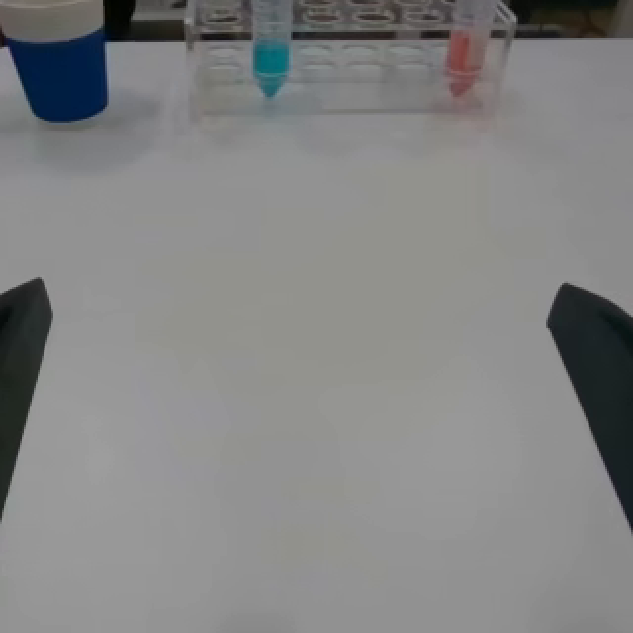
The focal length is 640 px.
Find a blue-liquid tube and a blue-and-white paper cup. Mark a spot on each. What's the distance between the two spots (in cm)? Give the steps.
Blue-liquid tube: pixel (268, 76), depth: about 47.7 cm
Blue-and-white paper cup: pixel (56, 46), depth: about 43.3 cm
Difference across the image: about 14.6 cm
Depth difference = 47.7 - 43.3 = 4.4 cm
Distance = sqrt(difference across the image^2 + depth difference^2) = sqrt(14.6^2 + 4.4^2) = 15.2 cm
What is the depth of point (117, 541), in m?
0.244
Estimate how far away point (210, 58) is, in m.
0.549
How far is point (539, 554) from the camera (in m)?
0.239
